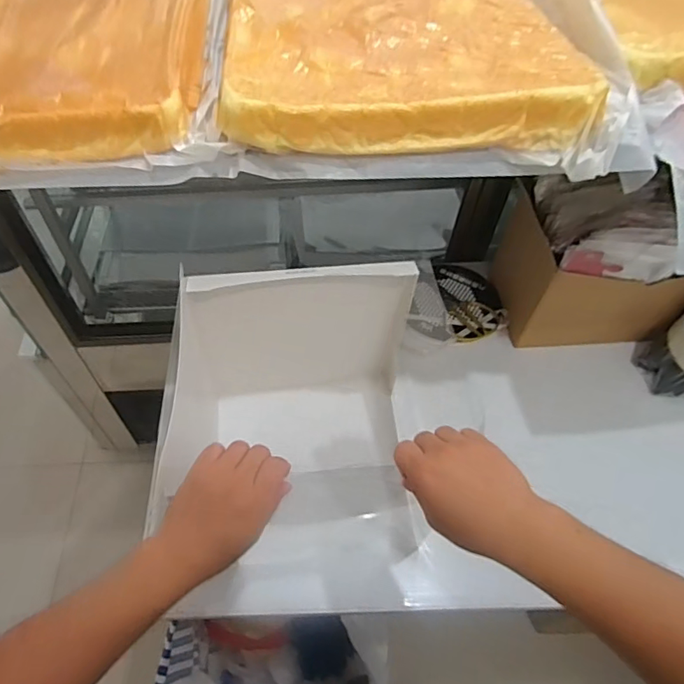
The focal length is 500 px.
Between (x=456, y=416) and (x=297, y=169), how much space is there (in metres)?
0.461

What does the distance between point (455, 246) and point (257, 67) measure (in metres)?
0.535

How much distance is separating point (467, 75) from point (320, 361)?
37.8cm

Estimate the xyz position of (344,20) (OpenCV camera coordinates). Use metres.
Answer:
(-0.001, -0.394, 0.645)

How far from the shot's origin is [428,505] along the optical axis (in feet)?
1.266

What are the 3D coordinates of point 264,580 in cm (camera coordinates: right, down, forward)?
(-9.8, 30.1, 59.7)

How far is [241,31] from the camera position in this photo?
601 mm

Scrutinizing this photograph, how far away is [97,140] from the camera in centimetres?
48.2

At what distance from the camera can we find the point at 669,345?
816mm

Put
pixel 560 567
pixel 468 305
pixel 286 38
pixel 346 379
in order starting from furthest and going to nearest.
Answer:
pixel 468 305
pixel 346 379
pixel 286 38
pixel 560 567

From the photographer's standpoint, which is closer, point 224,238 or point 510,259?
point 510,259

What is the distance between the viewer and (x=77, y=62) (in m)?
0.572

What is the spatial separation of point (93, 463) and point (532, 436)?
1.250 metres

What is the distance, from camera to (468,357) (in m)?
0.837

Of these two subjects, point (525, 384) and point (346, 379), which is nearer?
point (346, 379)

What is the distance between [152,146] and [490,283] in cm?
65.0

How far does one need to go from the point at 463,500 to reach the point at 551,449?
1.483 ft

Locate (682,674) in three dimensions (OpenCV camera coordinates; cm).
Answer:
(18.8, 18.6, 28.6)

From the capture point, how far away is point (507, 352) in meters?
0.851

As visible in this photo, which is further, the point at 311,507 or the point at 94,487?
the point at 94,487

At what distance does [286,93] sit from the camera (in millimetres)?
508

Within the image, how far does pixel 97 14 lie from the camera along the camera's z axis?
661 mm

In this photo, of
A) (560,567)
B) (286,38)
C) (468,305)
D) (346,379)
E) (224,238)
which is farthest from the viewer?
(224,238)
